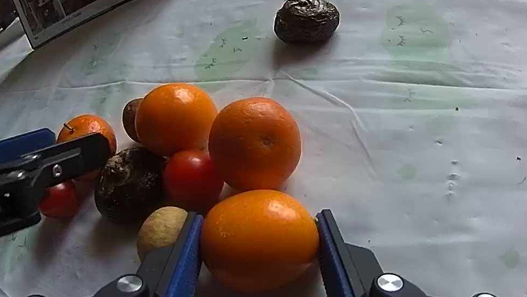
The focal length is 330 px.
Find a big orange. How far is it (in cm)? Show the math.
Location: (258, 240)
Endpoints: (200, 241), (318, 241)
Size in pixels = 318 − 200 = 118 px
Physical size ≈ 3.9 cm
Depth = focal length × physical size / size in pixels = 330 × 3.9 / 118 = 10.9 cm
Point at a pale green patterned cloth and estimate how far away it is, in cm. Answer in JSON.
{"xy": [495, 111], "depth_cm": 13.2}
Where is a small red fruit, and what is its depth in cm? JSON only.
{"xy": [192, 179], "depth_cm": 13.9}
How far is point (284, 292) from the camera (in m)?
0.115
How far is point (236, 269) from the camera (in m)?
0.101
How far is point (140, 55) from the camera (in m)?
0.258
